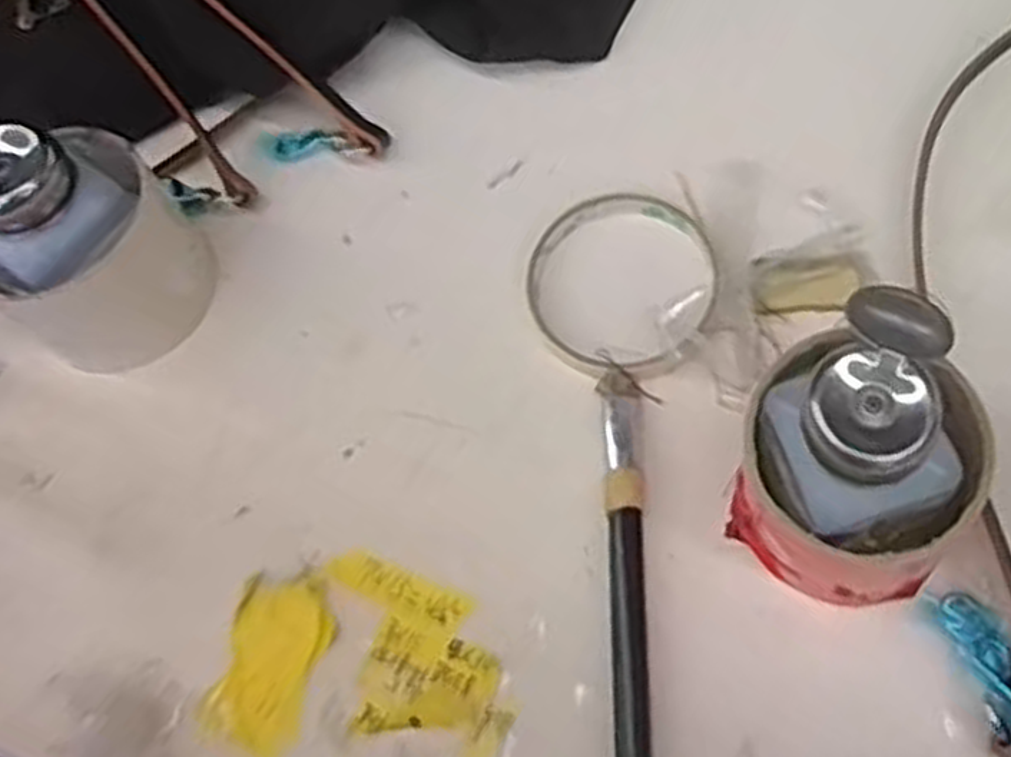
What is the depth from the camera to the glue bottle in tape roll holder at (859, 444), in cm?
36.7
